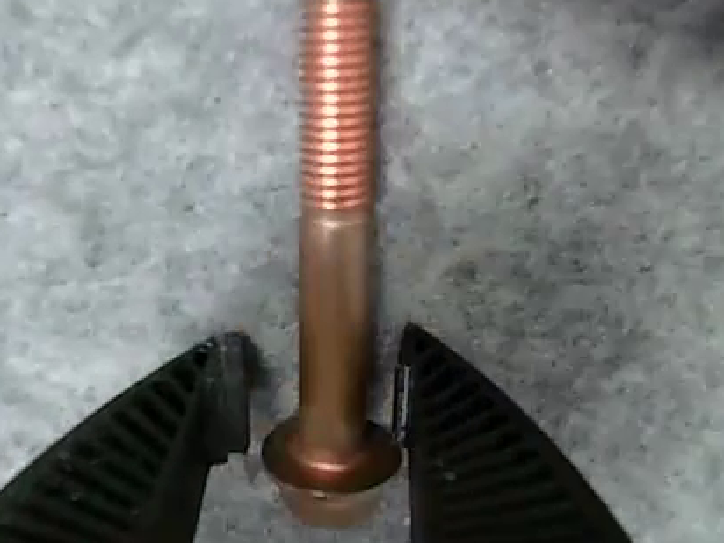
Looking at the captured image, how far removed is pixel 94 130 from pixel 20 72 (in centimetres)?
1.3

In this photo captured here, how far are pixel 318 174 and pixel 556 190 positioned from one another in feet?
0.12

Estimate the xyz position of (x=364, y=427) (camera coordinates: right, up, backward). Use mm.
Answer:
(0, -25, -131)

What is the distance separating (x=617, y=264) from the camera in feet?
0.43

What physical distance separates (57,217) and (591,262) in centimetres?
8.4

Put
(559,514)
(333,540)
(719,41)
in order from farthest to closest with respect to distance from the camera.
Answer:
(333,540), (719,41), (559,514)

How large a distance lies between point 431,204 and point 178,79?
0.04 m

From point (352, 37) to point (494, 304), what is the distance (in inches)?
1.96

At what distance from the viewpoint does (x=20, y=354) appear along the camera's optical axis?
129 millimetres

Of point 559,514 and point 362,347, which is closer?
point 559,514

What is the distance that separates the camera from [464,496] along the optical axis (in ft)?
0.32

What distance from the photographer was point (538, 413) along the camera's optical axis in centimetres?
14.2

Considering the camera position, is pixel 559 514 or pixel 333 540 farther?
pixel 333 540

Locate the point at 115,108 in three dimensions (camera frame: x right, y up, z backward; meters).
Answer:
(-0.037, 0.024, -0.114)

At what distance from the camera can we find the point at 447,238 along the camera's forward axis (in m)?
0.13

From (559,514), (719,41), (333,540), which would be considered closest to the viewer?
(559,514)

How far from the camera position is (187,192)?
12.0cm

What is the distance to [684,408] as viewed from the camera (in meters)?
0.14

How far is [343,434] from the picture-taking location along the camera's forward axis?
12.7cm

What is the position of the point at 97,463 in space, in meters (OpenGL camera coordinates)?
(-0.033, -0.024, -0.099)

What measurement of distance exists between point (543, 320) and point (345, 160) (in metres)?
0.04

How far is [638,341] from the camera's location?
0.14m
